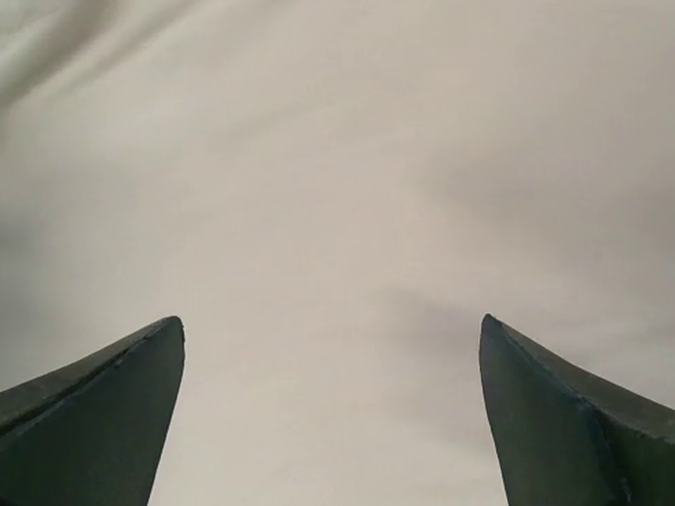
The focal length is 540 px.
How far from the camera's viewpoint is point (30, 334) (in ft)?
1.178

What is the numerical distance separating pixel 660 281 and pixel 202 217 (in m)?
0.220

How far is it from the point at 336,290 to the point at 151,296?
11.6 cm

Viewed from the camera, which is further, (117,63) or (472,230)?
(117,63)

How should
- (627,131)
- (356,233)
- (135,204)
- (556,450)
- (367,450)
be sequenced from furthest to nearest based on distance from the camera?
(135,204)
(367,450)
(356,233)
(627,131)
(556,450)

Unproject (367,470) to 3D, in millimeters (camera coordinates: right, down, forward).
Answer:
(16, 115, 283)

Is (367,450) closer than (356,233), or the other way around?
(356,233)

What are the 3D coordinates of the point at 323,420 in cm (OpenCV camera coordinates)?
(-0.7, 8.9, 28.7)

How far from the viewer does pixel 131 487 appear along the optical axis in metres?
0.114

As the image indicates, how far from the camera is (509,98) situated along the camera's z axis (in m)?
0.225

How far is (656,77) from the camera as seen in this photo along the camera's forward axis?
0.205 metres

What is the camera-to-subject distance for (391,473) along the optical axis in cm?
27.9

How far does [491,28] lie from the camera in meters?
0.223

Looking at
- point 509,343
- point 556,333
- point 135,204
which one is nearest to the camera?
point 509,343

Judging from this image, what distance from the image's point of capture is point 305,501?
0.990 ft

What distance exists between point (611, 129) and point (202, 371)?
0.242m

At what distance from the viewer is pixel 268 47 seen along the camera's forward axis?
0.260 metres

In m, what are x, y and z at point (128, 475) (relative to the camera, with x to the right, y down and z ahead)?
(-0.044, 0.046, 0.112)

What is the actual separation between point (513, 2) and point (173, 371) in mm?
191

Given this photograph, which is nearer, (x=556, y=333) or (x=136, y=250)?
(x=556, y=333)

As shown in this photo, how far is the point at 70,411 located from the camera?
0.090m

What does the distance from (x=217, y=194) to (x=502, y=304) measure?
15.3 centimetres

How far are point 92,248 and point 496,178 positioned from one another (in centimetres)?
23.6
